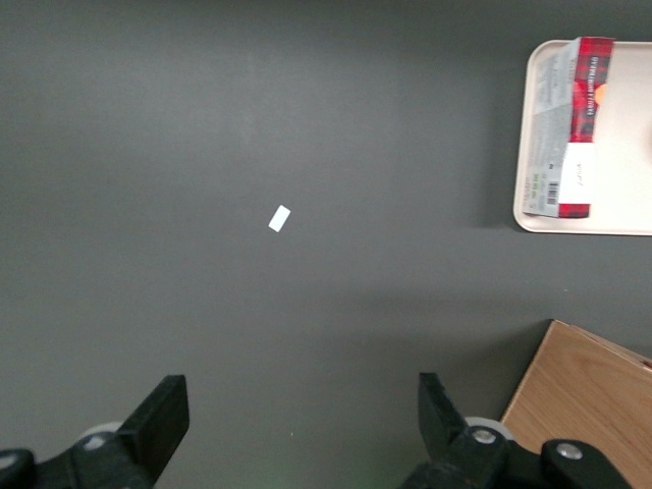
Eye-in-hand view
What's the z-distance of pixel (628, 259) from the camera, in metres? Format: JSON
Answer:
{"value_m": 0.591}
depth of pixel (279, 191)
[metres] Format: JSON
Answer:
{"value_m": 0.581}
Q: distance between pixel (279, 191) and pixel (579, 315), in metres? Format: JSON
Answer:
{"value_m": 0.494}
Tell me which of pixel (446, 93) and pixel (149, 416) is more distant from the lens. Format: JSON
Answer:
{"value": "pixel (446, 93)"}
